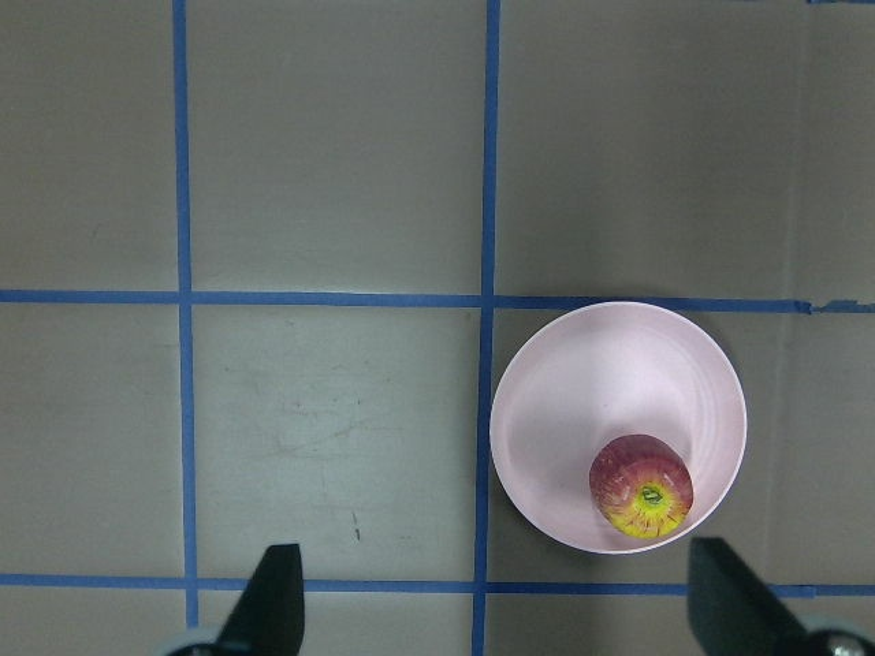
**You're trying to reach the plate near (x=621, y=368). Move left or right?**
Right.

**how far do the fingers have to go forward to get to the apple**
28.1 centimetres.

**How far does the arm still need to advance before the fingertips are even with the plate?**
34.9 centimetres.

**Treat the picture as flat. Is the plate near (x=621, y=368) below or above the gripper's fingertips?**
Above.

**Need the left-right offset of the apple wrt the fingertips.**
12.8 centimetres right.

